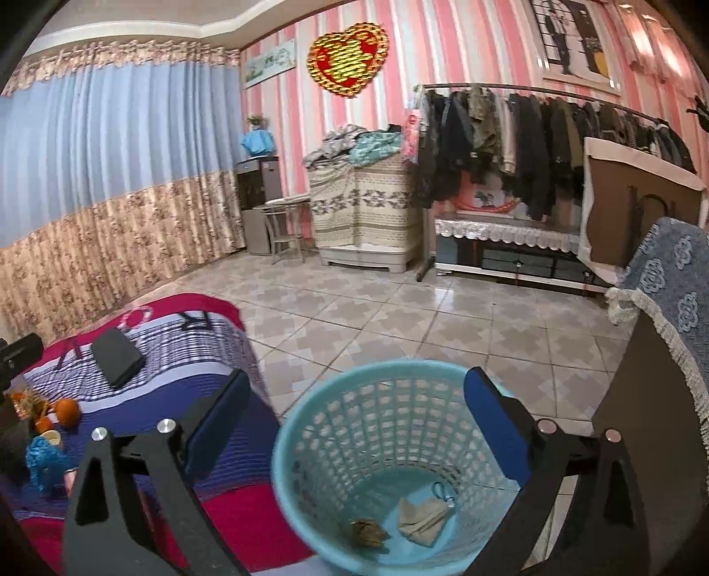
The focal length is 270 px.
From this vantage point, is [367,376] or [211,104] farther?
[211,104]

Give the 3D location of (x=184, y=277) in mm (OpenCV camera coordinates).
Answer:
(-1703, -139, 2344)

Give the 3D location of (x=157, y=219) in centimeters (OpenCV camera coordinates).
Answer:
(-188.2, -67.9, 202.9)

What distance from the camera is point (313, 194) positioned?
80.59 inches

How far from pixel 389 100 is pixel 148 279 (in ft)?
8.905

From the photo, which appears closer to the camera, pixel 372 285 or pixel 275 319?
pixel 275 319

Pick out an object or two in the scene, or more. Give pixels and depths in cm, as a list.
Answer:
- crumpled beige scrap (421,515): 29.3 cm
- light blue waste basket (310,425): 26.7 cm

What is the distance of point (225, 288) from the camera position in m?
2.000

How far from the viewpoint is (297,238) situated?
2.592 metres

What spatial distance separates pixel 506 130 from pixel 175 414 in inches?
71.11

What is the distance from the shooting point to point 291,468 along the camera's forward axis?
205 millimetres

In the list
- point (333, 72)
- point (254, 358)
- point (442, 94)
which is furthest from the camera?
point (333, 72)

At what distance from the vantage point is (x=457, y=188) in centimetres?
184.3

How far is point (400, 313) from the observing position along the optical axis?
4.757 feet

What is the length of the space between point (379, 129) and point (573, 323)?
2.031 meters

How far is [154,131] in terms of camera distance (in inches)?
67.71

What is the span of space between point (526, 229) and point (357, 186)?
1.183 m

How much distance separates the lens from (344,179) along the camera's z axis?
183.2 centimetres
